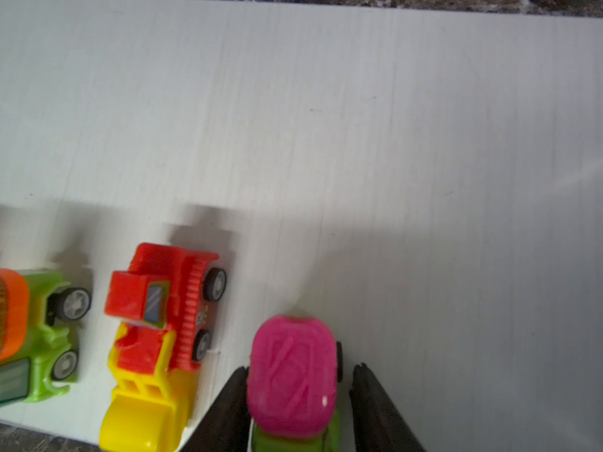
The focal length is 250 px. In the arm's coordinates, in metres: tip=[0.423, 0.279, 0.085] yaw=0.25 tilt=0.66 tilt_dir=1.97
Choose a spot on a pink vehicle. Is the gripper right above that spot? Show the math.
Pink vehicle: pixel (295, 366)
Where the gripper would land: (299, 376)
Offset right in the image ≈ 0.002 m
Offset up in the image ≈ 0.011 m
Image right, in the arm's axes = (cos(yaw), sin(yaw)) = (cos(0.25), sin(0.25)) = (0.969, 0.247)
Image up, in the arm's axes = (-sin(yaw), cos(yaw)) = (-0.247, 0.969)
Move = offset right × image right + offset up × image up = 0.002 × (0.969, 0.247) + 0.011 × (-0.247, 0.969) = (-0.001, 0.011) m
Goal = tip + move = (0.423, 0.279) + (-0.001, 0.011) = (0.422, 0.290) m
Length of the move = √((-0.001)² + 0.011²) = 0.011 m
Lined up (within 0.02 m)? 0.011 < 0.02, so yes
